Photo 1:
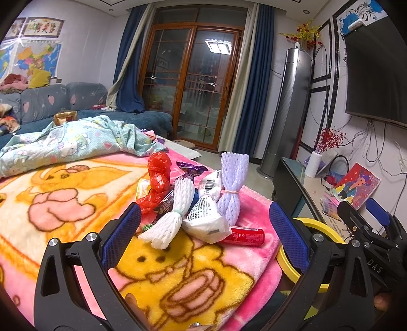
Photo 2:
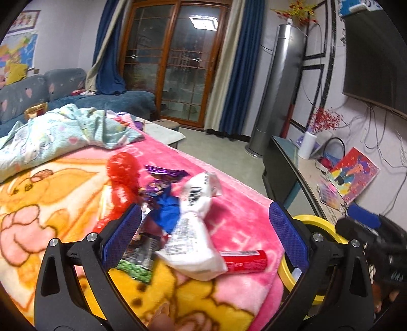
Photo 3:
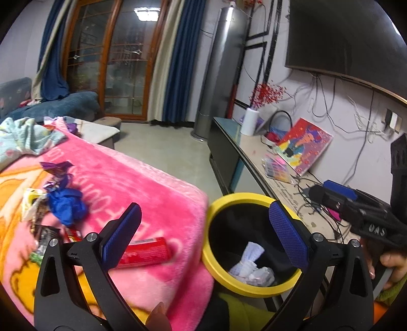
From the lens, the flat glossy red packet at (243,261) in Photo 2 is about 0.17 m away.
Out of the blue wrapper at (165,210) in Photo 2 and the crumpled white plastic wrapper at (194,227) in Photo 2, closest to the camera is the crumpled white plastic wrapper.
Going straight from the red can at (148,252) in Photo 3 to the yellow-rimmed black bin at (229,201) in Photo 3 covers 0.25 m.
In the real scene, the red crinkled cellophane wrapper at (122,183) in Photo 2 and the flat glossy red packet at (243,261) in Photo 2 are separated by 0.19 m, point to point.
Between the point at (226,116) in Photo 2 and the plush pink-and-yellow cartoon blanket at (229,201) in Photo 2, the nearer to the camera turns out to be the plush pink-and-yellow cartoon blanket at (229,201) in Photo 2.
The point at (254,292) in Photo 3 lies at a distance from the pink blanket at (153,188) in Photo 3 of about 0.26 m.
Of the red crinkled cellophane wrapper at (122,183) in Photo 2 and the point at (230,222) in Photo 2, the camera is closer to the red crinkled cellophane wrapper at (122,183) in Photo 2.
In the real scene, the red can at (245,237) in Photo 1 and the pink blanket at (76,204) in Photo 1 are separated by 0.34 m, point to point.
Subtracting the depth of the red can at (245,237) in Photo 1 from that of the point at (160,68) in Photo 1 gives 2.14 m.
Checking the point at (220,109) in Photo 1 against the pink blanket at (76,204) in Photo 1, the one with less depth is the pink blanket at (76,204) in Photo 1.
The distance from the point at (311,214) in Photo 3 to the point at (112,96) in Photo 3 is 2.73 m.
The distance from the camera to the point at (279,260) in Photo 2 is 0.21 m.
